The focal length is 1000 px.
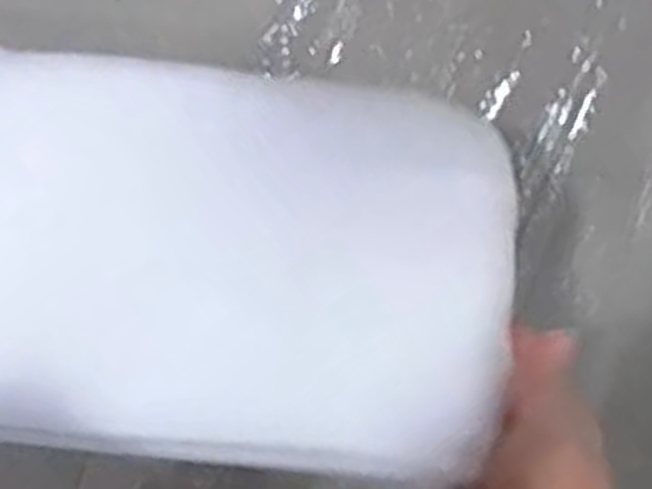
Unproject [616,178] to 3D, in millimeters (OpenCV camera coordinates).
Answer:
(193, -43, 711)

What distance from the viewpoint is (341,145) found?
550 millimetres

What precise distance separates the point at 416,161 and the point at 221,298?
126 mm

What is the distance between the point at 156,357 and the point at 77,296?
0.054 meters

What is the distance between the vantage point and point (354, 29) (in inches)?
28.95

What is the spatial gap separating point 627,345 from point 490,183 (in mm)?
198

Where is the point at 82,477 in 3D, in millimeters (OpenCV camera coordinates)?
(-154, 148, 616)

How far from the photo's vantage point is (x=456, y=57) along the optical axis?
2.417 ft

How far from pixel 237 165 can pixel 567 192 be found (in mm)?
263

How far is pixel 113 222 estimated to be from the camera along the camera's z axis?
0.535m

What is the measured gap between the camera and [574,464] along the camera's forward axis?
46.2cm

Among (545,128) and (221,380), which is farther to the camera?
(545,128)

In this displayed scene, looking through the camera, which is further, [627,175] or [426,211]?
[627,175]

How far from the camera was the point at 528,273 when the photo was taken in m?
0.687

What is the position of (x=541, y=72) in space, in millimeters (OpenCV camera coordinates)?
(147, -118, 735)

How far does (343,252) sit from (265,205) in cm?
4.9

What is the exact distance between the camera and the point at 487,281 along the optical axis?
1.729 ft

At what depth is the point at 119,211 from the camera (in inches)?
21.12

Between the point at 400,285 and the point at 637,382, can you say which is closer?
the point at 400,285

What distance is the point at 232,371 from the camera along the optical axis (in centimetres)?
52.0

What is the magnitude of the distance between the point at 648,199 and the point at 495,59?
14.1 cm
